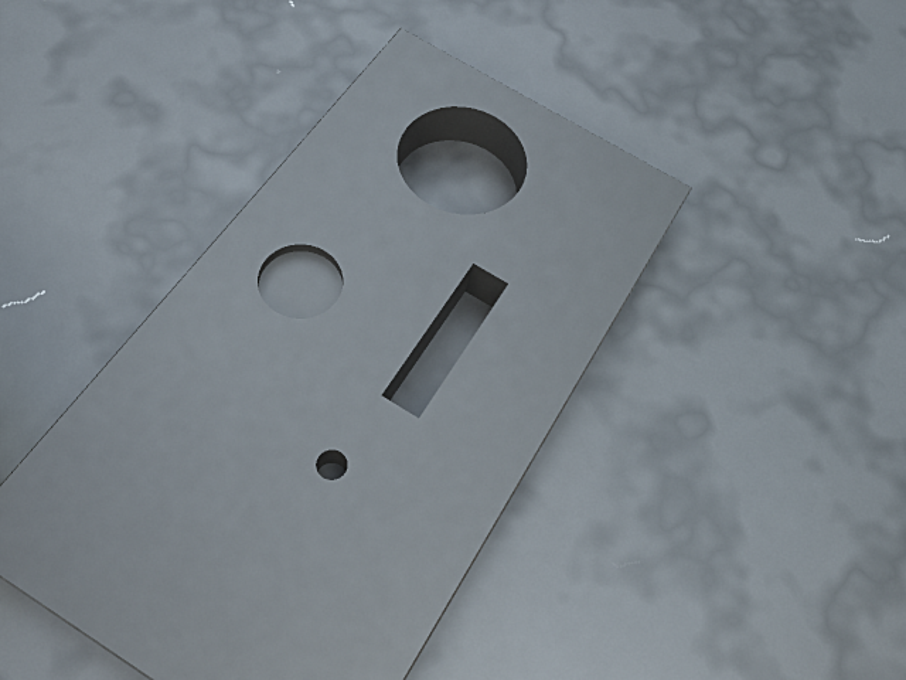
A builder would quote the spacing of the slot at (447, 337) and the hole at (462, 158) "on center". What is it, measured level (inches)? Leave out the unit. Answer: 2.3
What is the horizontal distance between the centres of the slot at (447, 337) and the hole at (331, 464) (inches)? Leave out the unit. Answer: 1.8
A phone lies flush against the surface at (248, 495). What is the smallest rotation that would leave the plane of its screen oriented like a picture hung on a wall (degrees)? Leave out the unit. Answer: 90
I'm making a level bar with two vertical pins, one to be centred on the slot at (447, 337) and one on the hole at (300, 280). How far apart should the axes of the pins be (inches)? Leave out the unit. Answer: 1.6
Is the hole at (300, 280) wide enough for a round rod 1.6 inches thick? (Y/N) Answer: N.
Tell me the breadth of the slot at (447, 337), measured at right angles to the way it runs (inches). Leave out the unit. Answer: 0.4
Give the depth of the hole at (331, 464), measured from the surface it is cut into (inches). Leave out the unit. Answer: 0.4
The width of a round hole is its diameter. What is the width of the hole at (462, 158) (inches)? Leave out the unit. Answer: 1.5
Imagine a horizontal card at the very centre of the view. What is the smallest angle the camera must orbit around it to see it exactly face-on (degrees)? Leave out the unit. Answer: 26
